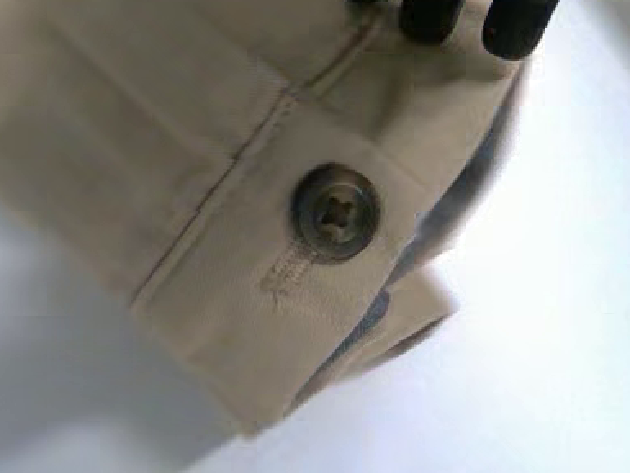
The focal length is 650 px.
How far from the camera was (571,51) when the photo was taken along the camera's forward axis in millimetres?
595

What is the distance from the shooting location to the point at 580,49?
0.606m

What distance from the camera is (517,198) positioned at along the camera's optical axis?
425mm

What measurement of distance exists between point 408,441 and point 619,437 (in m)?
0.151

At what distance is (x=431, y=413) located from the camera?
0.941 ft

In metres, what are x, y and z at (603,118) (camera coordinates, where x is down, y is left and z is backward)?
(-0.102, -0.245, -0.568)

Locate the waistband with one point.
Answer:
(161, 105)

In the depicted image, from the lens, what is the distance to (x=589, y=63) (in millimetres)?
605

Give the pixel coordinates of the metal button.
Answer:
(334, 210)

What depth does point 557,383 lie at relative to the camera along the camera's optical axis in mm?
350

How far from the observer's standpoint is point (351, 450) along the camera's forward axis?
253 mm

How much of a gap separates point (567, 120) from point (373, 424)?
0.359 m

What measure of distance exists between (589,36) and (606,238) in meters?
0.262

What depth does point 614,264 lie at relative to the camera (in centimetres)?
45.4

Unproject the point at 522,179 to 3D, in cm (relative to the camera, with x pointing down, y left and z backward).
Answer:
(-3.9, -13.7, -44.1)

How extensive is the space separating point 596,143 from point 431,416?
0.346 meters
